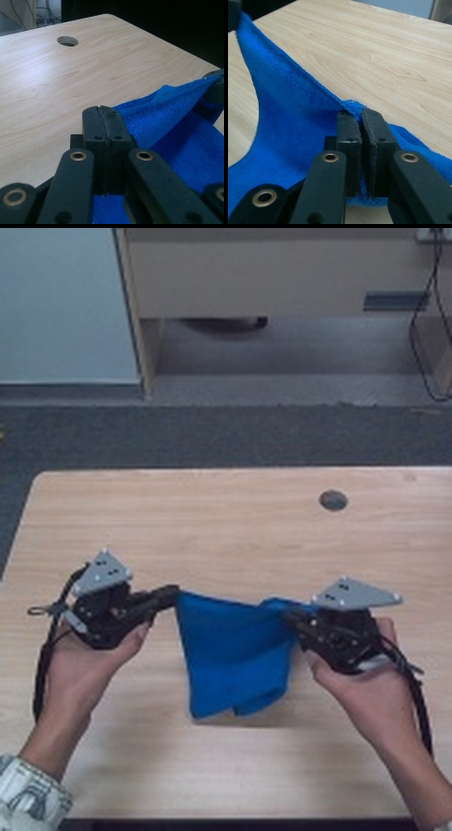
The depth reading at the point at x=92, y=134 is 8.4 cm.
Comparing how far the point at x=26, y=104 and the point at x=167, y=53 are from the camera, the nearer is the point at x=26, y=104.
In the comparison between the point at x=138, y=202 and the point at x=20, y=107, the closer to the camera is the point at x=138, y=202.
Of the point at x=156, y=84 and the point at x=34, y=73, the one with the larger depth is the point at x=156, y=84.
